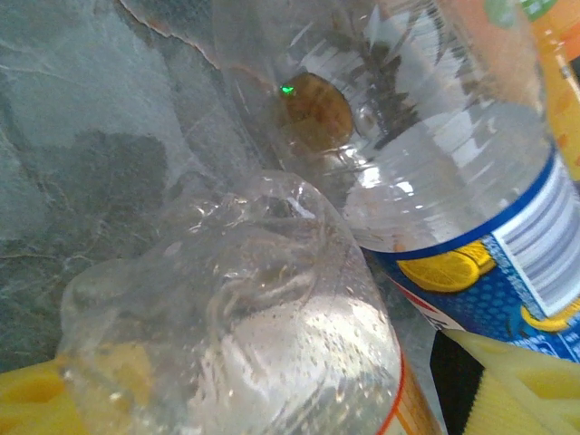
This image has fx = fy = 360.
Relative to the gripper's fingertips, the blue lemon-printed label @ (471, 236) is positioned 4.4 cm right, 3.0 cm up and 0.7 cm forward.
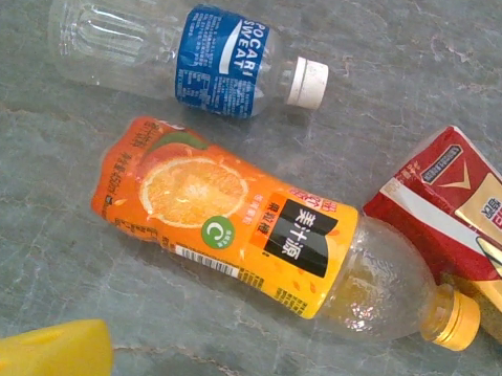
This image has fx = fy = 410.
Relative to the gripper's fingertips, the blue-label bottle @ (187, 50) is positioned 7.1 cm left, 3.6 cm up and 16.9 cm forward.
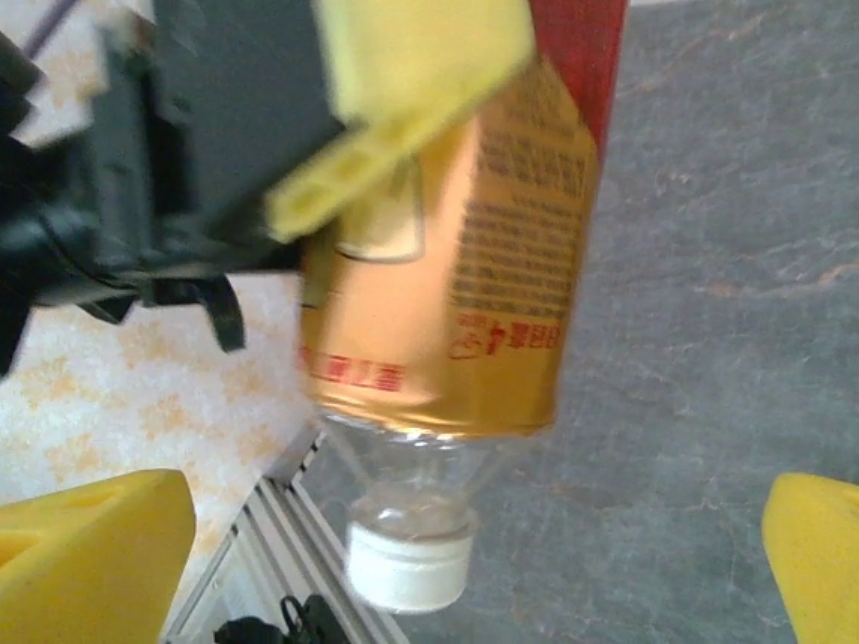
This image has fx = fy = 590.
Relative to the gripper's fingertips, the held bottle @ (472, 224) is positioned 0.1 cm left, 3.2 cm up and 4.0 cm forward.
